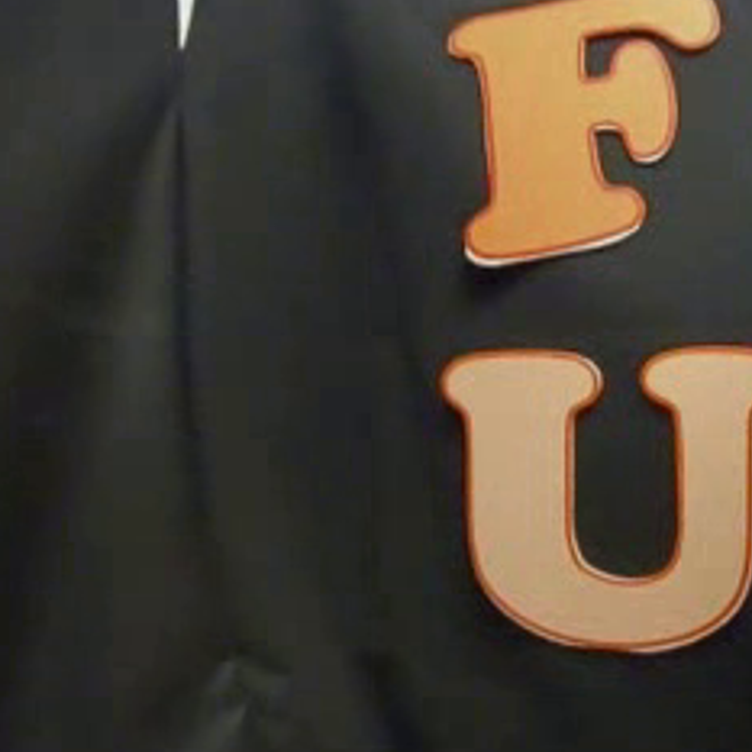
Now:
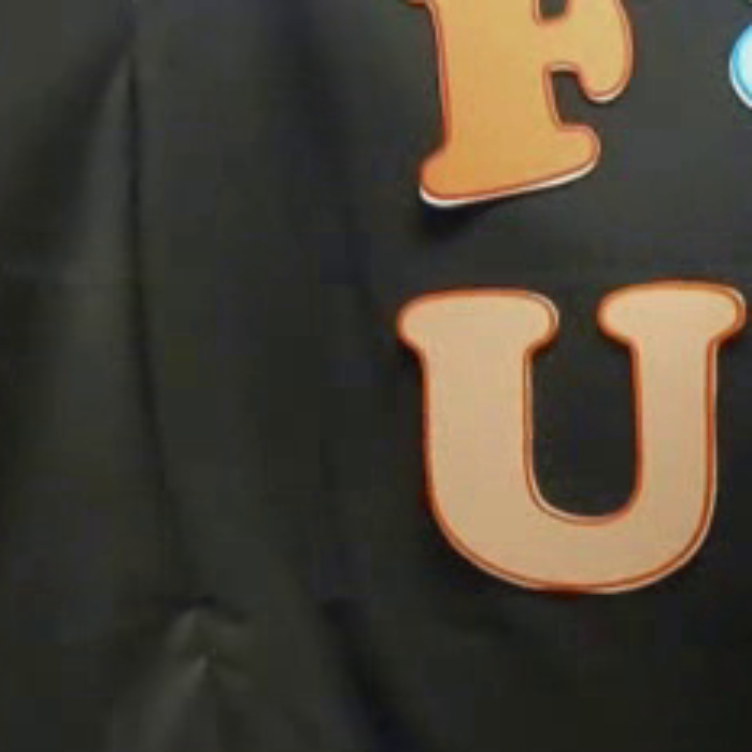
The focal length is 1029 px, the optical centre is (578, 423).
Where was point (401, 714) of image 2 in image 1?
out of view
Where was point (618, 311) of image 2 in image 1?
[660, 373]
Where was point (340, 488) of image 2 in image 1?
[382, 544]
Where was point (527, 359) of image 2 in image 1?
[570, 420]
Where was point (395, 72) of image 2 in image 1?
[441, 128]
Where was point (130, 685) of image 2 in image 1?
[169, 732]
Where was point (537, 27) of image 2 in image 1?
[582, 85]
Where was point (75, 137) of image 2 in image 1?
[122, 187]
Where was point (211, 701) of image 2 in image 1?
[249, 749]
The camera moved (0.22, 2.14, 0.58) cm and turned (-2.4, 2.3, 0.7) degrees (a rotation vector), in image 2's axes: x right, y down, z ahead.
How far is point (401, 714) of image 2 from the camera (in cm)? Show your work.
Match in image 1: out of view, so can't triangulate
Depth by eye ≈ 100.4 cm
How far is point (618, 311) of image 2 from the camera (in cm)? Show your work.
Match in image 1: (660, 373)
Lens distortion: too large to triangulate
Depth by eye ≈ 91.0 cm
